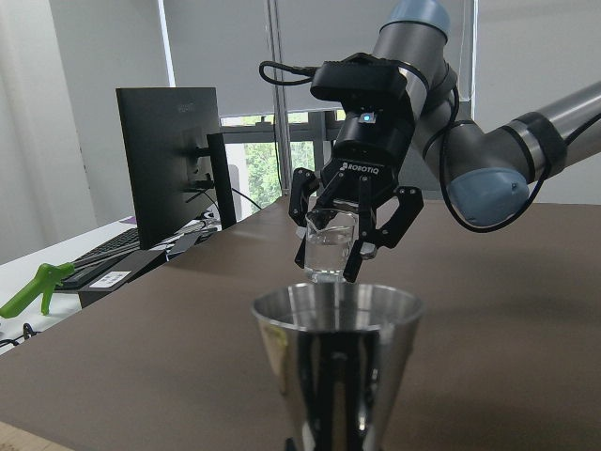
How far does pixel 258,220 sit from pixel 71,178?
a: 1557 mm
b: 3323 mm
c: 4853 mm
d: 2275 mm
a

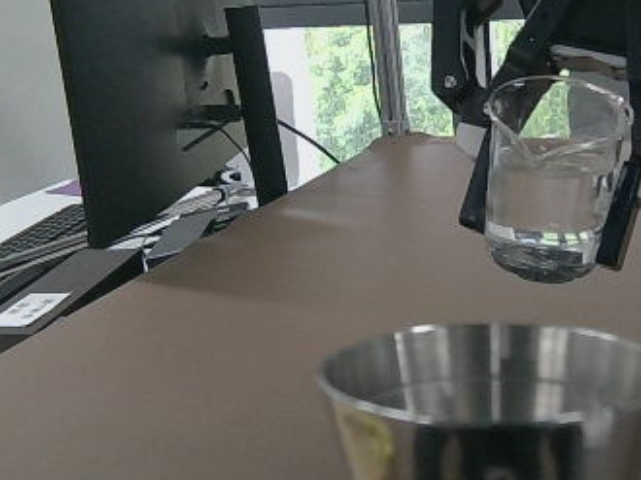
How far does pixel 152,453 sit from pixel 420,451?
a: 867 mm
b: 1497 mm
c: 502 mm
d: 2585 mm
c

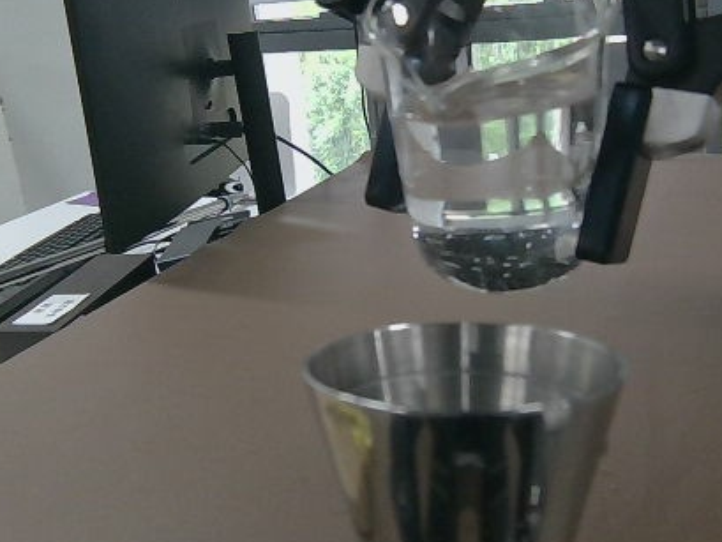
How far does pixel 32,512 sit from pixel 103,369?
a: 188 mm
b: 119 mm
a

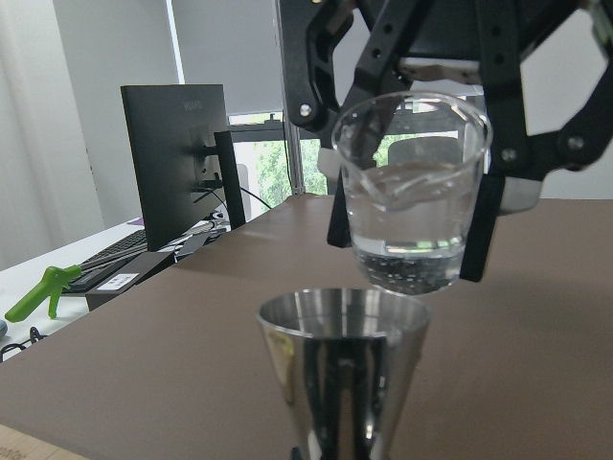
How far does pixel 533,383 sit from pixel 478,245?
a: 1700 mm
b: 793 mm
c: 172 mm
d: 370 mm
d

